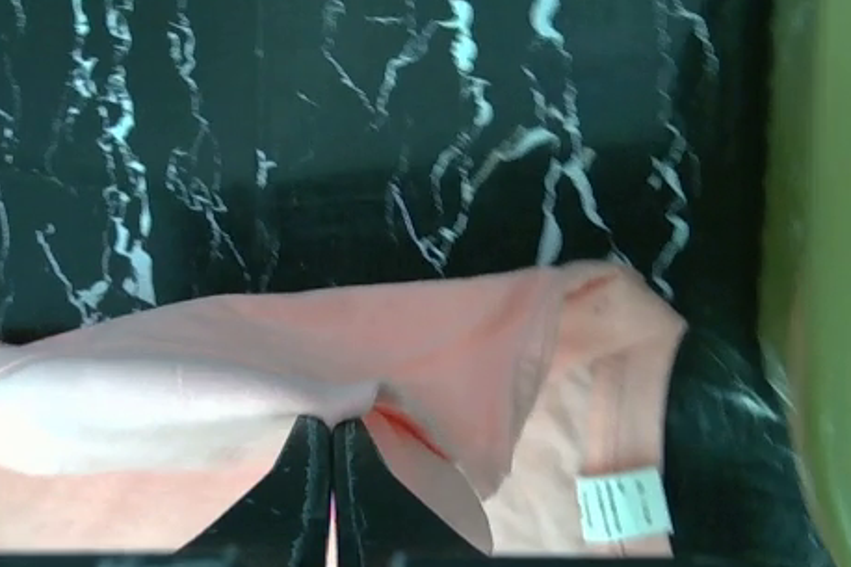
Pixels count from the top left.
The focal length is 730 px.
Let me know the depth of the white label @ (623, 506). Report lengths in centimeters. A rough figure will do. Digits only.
28
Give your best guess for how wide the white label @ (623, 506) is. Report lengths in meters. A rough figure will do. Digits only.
0.03
